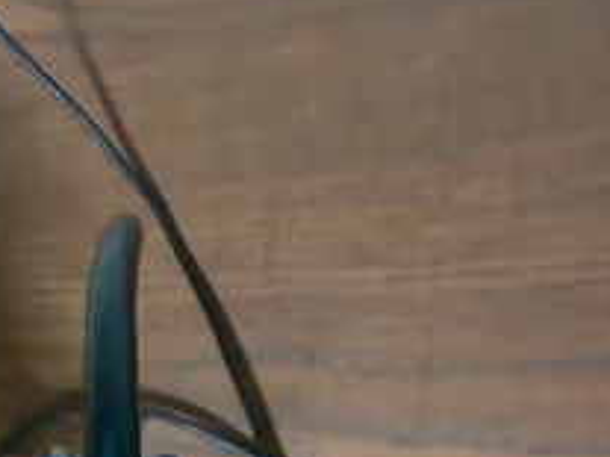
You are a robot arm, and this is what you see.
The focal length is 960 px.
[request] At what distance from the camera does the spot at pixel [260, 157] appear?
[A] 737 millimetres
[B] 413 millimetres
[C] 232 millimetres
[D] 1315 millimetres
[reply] B
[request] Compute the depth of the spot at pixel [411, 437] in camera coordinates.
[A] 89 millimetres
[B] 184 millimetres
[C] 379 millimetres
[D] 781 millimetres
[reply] C
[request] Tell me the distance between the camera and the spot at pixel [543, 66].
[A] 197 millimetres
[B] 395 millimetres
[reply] B
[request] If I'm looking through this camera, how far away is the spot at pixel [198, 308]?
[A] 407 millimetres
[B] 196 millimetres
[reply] A
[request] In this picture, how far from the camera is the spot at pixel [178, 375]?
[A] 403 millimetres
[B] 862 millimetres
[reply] A
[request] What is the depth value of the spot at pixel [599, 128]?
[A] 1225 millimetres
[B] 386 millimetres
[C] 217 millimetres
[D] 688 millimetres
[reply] B
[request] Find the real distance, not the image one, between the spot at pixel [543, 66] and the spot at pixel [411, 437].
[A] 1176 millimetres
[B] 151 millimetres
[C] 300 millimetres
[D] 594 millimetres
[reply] B
